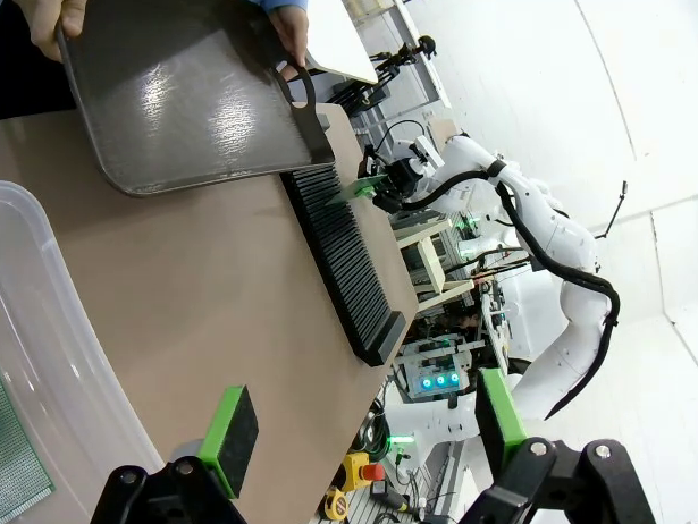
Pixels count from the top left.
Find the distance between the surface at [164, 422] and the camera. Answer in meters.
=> Its depth is about 0.363 m.
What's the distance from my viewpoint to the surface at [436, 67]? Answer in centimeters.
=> Roughly 374.2 cm from the viewpoint.
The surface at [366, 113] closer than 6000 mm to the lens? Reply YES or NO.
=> YES
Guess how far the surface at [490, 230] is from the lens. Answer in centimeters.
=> Roughly 276.6 cm from the viewpoint.
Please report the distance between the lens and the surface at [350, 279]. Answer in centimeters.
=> Roughly 76.8 cm from the viewpoint.
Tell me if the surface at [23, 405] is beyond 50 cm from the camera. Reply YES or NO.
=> NO
